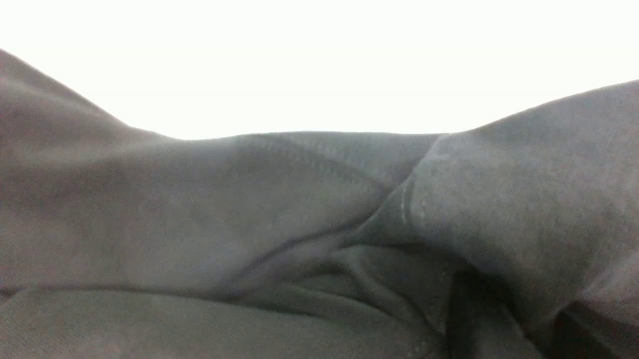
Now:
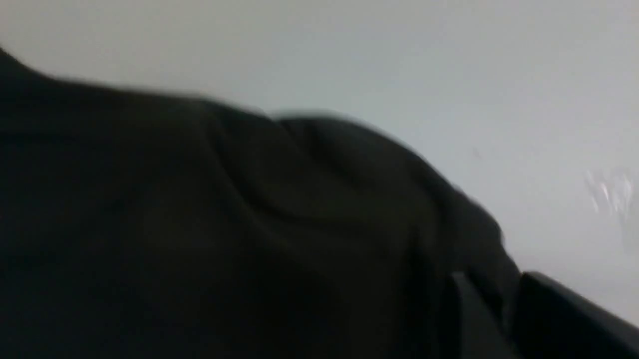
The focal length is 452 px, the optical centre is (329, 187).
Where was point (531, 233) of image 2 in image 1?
out of view
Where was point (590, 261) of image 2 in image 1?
out of view
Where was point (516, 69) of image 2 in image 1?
out of view
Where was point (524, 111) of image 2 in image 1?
out of view
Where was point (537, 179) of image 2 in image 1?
out of view
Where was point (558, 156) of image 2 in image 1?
out of view
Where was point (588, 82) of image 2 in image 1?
out of view
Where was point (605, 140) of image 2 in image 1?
out of view
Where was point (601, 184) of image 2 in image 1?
out of view
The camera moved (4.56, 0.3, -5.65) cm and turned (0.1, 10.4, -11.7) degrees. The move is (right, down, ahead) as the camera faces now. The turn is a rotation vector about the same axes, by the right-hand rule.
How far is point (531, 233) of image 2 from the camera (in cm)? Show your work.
Same point in image 1: out of view, so can't triangulate
Depth ≈ 22.3 cm
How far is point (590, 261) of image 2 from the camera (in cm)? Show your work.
Same point in image 1: out of view, so can't triangulate
Depth ≈ 22.0 cm
